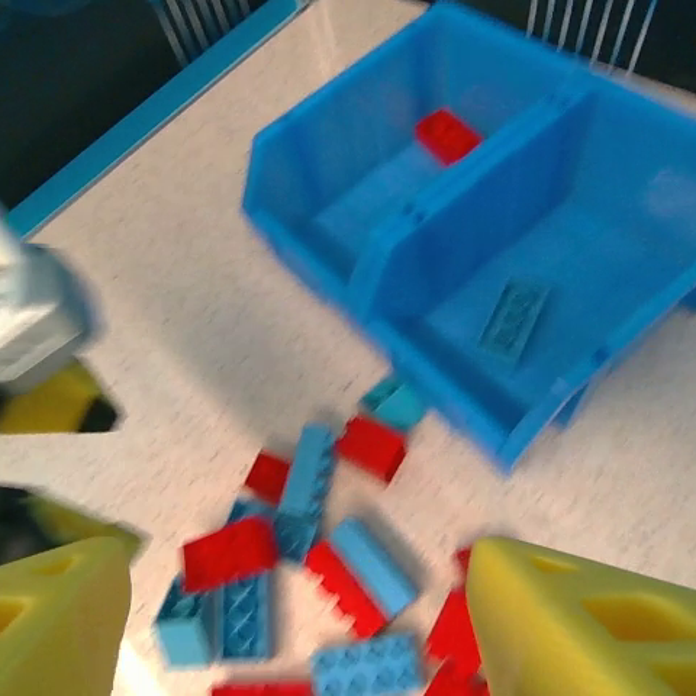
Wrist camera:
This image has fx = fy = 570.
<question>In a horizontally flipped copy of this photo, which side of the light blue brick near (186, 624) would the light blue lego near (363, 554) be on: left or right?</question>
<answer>left</answer>
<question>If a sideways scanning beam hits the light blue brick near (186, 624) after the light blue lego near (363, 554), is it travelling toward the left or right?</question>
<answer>left</answer>
